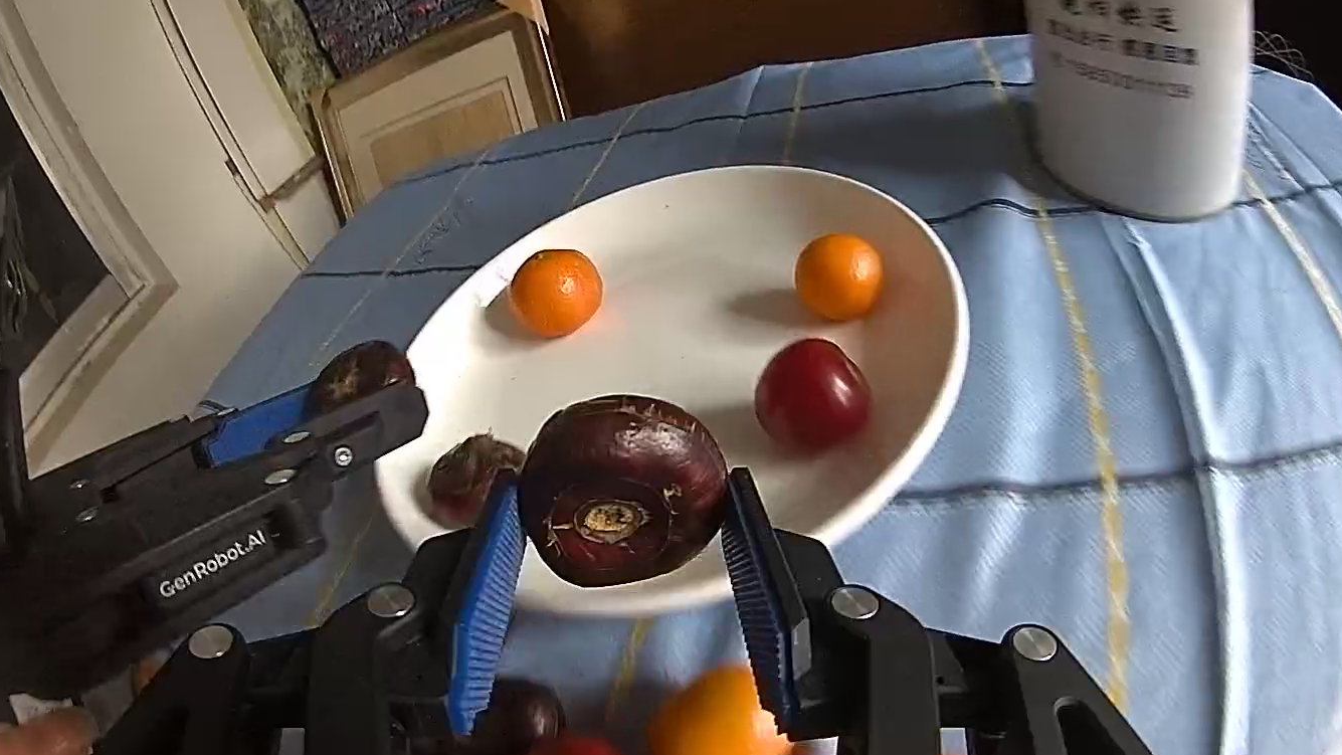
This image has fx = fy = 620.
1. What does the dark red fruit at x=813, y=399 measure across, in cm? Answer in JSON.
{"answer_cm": 3.7}
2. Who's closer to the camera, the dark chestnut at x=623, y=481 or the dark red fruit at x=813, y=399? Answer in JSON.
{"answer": "dark chestnut"}
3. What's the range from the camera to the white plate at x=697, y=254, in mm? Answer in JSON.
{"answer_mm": 329}
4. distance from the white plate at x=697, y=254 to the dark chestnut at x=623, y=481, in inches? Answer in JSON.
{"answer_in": 9.0}
